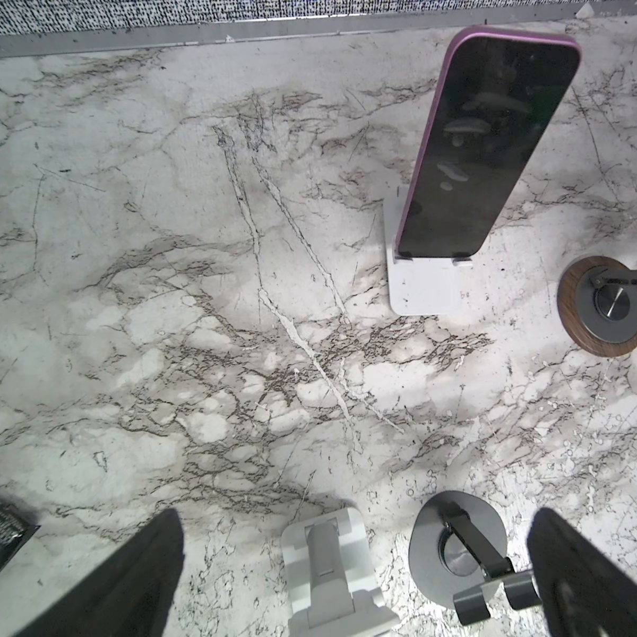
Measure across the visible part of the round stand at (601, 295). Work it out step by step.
Real span: about 9.3 cm
Edges: (601, 256), (601, 355)
Span in pixels = 355 - 256 = 99 px
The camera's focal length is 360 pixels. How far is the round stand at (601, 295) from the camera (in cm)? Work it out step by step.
Depth = focal length * real span / span in pixels = 360 * 9.3 / 99 = 33.8 cm
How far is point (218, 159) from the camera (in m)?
0.327
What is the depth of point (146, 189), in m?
0.314
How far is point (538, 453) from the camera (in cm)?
31.8
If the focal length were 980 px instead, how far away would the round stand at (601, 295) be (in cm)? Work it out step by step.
Depth = focal length * real span / span in pixels = 980 * 9.3 / 99 = 92.1 cm
